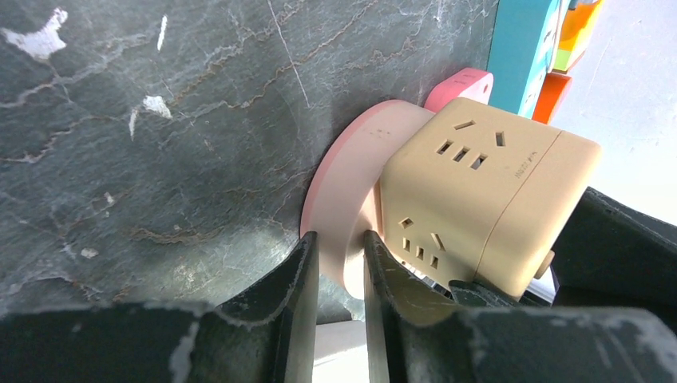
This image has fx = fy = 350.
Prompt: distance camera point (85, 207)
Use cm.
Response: 8 cm

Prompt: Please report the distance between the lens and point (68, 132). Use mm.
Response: 74 mm

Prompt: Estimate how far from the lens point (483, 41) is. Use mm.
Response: 228 mm

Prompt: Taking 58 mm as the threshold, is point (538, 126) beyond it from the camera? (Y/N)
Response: Y

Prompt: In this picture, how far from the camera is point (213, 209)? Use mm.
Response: 114 mm

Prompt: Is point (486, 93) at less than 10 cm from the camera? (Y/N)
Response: N

